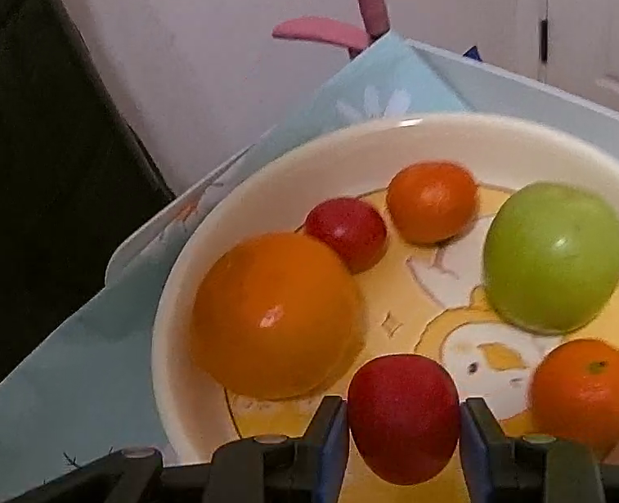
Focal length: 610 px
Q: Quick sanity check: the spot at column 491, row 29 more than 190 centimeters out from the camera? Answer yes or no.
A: no
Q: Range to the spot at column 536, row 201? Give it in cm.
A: 19.9 centimeters
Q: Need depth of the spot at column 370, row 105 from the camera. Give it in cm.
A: 29.0 centimeters
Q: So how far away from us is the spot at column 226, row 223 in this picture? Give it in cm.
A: 25.7 centimeters
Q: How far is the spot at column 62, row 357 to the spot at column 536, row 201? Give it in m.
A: 0.202 meters
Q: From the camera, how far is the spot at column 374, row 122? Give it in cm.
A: 27.6 centimeters
